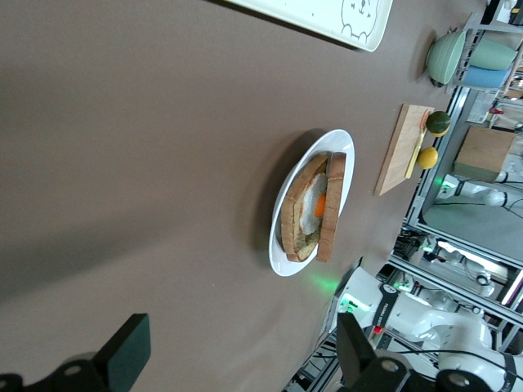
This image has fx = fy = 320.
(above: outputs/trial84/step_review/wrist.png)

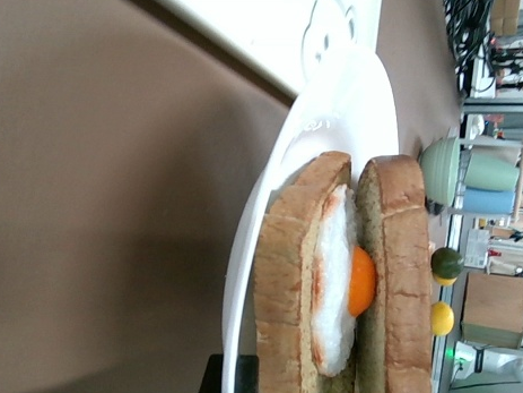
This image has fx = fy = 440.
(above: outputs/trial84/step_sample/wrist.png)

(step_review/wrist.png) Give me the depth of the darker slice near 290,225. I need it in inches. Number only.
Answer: 16.0
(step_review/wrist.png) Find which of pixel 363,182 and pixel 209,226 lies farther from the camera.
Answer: pixel 363,182
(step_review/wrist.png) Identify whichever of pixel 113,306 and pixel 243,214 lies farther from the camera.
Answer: pixel 243,214
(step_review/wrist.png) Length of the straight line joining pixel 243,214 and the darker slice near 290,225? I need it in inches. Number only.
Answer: 2.8
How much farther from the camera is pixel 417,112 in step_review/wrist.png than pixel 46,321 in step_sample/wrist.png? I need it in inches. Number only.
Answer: 27.0
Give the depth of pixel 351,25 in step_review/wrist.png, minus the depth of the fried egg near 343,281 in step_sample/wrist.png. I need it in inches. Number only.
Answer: 8.5
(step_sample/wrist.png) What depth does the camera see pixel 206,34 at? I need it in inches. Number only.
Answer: 8.2
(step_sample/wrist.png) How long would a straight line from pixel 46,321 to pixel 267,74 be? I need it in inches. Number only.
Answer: 7.0
